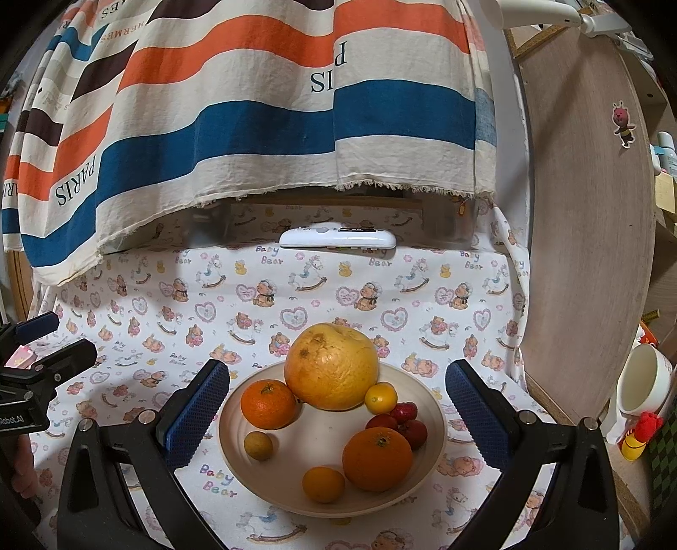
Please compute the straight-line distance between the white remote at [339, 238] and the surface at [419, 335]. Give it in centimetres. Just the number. 16.7
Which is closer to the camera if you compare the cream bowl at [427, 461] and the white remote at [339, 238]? cream bowl
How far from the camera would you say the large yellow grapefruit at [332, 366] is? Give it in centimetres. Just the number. 20.7
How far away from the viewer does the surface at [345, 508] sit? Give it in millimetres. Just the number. 125
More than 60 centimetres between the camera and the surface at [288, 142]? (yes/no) no
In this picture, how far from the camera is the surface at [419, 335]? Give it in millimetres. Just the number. 332
